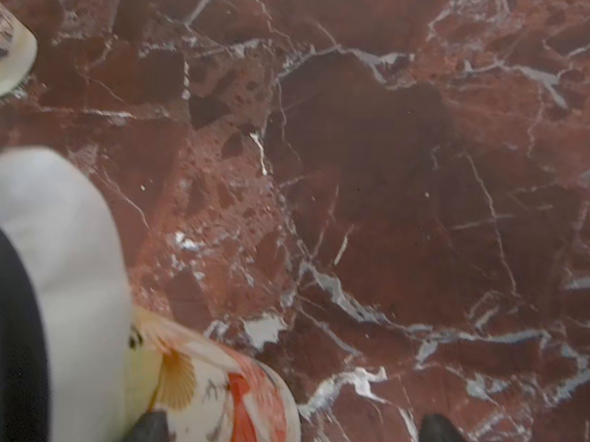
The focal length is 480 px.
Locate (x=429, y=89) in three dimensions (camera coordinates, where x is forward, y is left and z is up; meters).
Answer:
(0.250, -0.071, 0.066)

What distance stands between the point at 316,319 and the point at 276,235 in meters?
0.045

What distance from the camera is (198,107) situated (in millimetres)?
295

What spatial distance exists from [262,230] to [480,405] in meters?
0.124

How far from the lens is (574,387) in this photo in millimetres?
196

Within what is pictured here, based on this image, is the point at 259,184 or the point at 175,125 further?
the point at 175,125

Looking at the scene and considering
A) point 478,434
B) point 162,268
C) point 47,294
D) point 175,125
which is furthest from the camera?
point 175,125

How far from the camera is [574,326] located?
0.659 ft

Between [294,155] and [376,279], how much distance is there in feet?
0.256

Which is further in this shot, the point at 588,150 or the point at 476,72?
the point at 476,72

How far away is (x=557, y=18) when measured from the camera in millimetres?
239

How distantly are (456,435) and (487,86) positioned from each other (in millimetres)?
193

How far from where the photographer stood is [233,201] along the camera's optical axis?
26.7 cm

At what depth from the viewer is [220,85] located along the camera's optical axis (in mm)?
295

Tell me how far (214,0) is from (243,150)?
117mm

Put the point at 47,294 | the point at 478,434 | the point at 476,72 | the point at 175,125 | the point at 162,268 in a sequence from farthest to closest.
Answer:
the point at 175,125 → the point at 162,268 → the point at 476,72 → the point at 478,434 → the point at 47,294

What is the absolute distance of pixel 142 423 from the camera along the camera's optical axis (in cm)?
9.3

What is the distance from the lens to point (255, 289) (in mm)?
248

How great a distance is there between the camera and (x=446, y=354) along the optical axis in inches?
8.37

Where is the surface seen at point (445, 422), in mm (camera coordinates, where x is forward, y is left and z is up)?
(95, -28, -34)

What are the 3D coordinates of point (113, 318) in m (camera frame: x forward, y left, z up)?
(0.085, 0.032, -0.015)

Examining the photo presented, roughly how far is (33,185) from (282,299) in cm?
16.7

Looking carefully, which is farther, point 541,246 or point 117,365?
point 541,246
